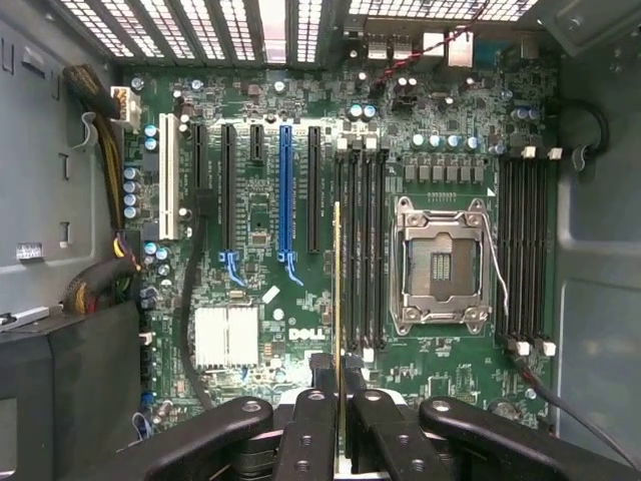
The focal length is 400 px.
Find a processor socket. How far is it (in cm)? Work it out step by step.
Pixel: (439, 253)
Endpoints: (440, 210), (440, 323)
Span in pixels = 323 − 210 = 113 px
Real span ≈ 8.3 cm
Depth = focal length × real span ÷ span in pixels = 400 × 8.3 ÷ 113 = 29.4 cm
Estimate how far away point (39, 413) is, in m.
0.165
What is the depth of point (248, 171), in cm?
28.6
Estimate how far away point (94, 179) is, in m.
0.254
